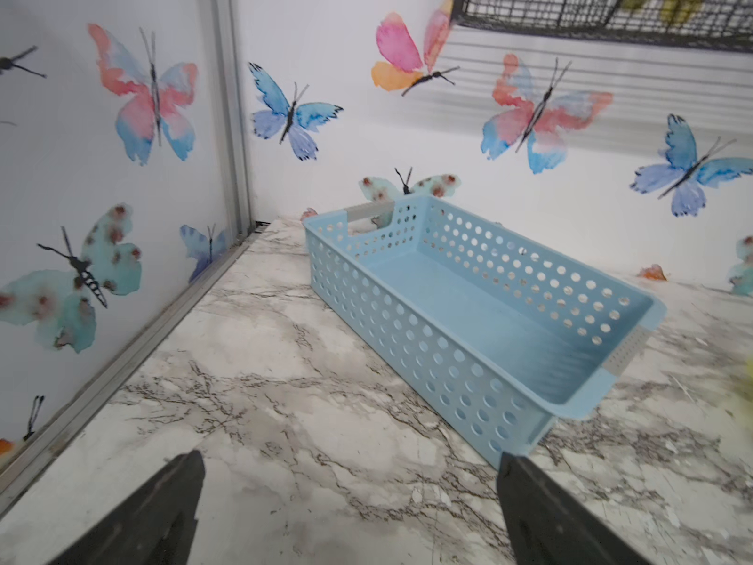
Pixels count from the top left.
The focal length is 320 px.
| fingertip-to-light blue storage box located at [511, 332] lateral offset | 7.4 inches to the right |
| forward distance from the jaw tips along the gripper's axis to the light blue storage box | 9.5 inches |
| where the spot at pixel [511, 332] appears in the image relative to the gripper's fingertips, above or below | above |
